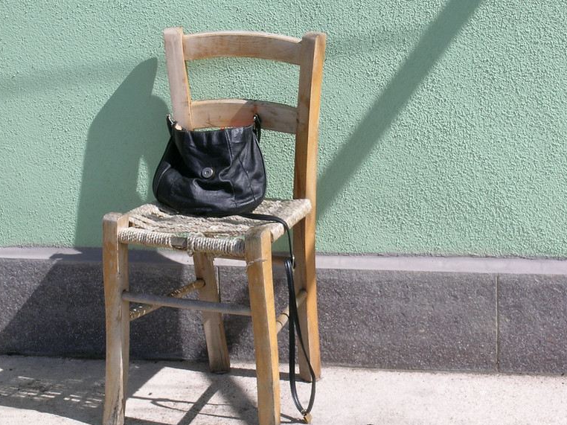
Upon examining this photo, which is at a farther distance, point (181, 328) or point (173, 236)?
point (181, 328)

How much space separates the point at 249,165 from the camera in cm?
220

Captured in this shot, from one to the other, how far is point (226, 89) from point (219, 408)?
1.07 m

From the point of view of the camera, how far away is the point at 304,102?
7.17 feet

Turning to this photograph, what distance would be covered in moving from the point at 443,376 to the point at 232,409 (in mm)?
736

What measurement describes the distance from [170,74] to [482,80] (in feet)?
3.37

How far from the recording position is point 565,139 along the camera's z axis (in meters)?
2.31

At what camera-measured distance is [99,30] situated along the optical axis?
2490 millimetres

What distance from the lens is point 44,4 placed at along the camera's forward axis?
2.51 m

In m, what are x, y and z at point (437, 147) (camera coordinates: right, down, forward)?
(0.52, -0.22, 2.39)

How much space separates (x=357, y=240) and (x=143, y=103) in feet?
2.95

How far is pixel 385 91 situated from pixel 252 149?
513mm

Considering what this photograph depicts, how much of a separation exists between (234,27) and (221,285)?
2.97 ft

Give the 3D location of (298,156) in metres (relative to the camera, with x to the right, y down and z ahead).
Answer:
(0.05, -0.18, 2.25)

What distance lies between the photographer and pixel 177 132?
2.19 metres

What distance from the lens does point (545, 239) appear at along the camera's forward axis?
2.38 m

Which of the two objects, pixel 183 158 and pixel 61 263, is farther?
pixel 61 263

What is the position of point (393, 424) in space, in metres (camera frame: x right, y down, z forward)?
(0.34, 0.65, 2.18)

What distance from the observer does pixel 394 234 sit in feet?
8.11

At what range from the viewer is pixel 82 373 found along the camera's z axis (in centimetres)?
260

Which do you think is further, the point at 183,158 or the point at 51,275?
the point at 51,275
